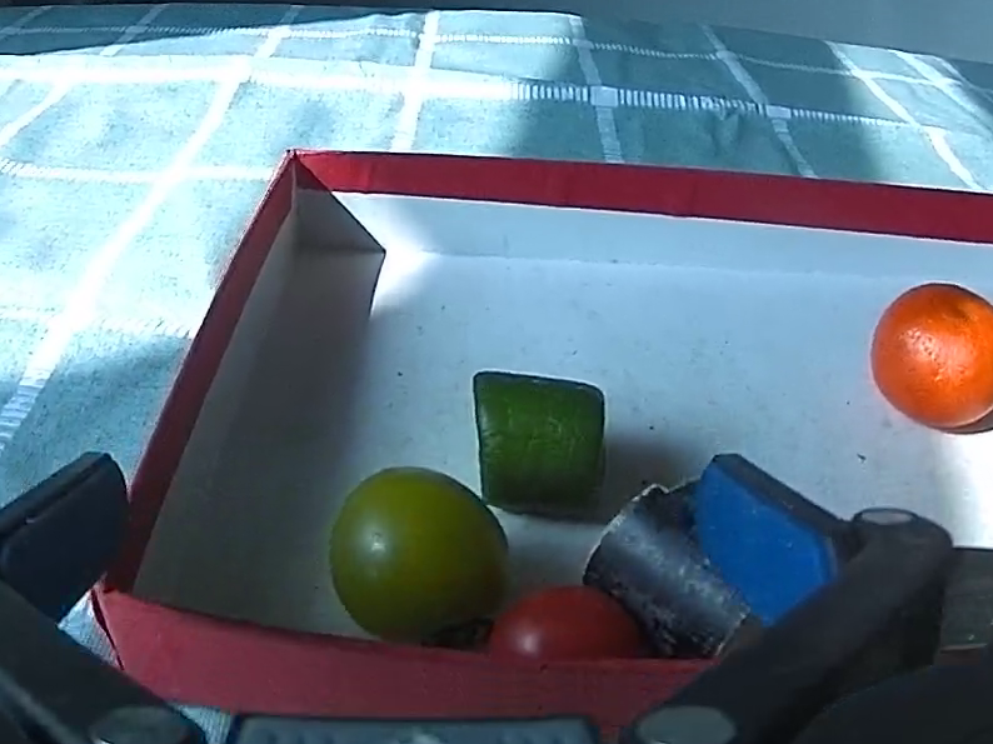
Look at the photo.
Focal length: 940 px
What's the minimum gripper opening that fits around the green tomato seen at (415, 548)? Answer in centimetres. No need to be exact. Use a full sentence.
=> The true width of the green tomato seen at (415, 548) is 3 cm.
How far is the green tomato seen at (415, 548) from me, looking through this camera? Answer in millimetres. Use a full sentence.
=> The range from the camera to the green tomato seen at (415, 548) is 164 mm.
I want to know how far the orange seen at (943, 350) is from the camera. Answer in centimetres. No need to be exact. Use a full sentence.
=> Relative to the camera, the orange seen at (943, 350) sits at a depth of 22 cm.
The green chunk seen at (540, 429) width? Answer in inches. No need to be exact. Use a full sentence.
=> Side to side, the width of the green chunk seen at (540, 429) is about 1 in.
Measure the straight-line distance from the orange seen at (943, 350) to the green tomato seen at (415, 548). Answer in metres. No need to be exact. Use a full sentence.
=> Going straight from the orange seen at (943, 350) to the green tomato seen at (415, 548) covers 0.16 m.
